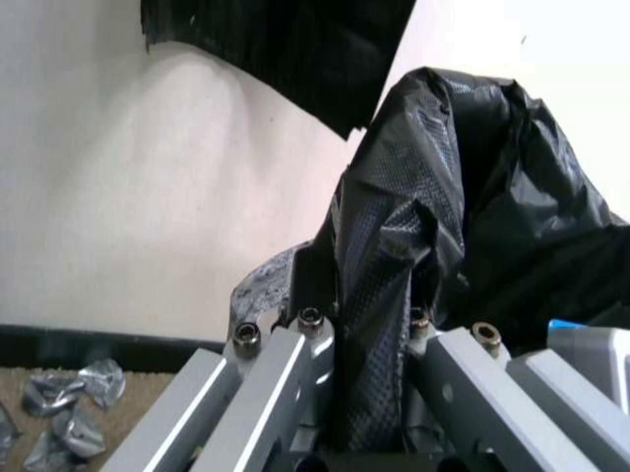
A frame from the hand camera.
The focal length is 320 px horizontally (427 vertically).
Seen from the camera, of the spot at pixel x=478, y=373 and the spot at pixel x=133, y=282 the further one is the spot at pixel x=133, y=282.
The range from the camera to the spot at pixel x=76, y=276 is 39.9 cm.
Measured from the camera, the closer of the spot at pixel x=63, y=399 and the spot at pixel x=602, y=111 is the spot at pixel x=63, y=399.
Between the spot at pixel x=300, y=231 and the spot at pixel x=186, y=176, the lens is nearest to the spot at pixel x=186, y=176.
